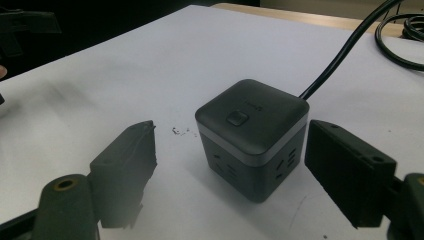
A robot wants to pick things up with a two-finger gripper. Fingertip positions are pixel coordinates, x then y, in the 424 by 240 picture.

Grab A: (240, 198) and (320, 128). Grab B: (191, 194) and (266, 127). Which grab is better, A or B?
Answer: A

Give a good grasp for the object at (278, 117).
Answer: [[195, 137], [298, 167]]

